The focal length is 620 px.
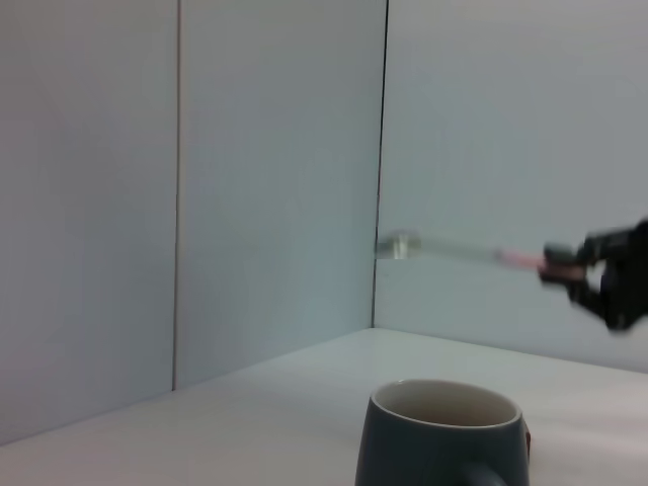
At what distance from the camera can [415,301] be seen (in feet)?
3.00

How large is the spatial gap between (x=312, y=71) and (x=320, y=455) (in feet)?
1.56

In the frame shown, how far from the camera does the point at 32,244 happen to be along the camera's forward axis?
47.8 cm

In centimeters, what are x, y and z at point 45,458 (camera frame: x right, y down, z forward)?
(-19.9, 15.6, 45.5)

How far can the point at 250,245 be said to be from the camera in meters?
0.69

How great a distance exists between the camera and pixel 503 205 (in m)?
0.84

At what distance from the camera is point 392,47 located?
0.91 metres

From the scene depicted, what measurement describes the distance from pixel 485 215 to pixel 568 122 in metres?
0.16

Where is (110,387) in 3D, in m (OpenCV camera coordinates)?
(-0.183, 0.126, 0.551)

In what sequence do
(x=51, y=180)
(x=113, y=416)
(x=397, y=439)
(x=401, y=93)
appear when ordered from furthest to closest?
(x=401, y=93), (x=113, y=416), (x=51, y=180), (x=397, y=439)

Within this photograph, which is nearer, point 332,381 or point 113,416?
point 113,416

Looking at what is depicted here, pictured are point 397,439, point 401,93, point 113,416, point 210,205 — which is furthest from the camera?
point 401,93

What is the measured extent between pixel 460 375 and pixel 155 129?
430 millimetres

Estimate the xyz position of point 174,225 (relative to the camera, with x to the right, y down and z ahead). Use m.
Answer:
(-0.137, -0.020, 0.595)

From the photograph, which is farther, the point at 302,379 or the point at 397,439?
the point at 302,379

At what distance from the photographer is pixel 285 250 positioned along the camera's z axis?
74.8 centimetres

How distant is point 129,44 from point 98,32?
0.03 m

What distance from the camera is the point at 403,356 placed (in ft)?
2.57

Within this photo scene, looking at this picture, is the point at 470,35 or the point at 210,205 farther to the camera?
the point at 470,35

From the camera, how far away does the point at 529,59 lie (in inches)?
31.94

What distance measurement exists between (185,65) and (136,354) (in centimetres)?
27.7

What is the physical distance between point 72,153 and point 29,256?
0.291 ft

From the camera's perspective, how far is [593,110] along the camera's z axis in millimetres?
775
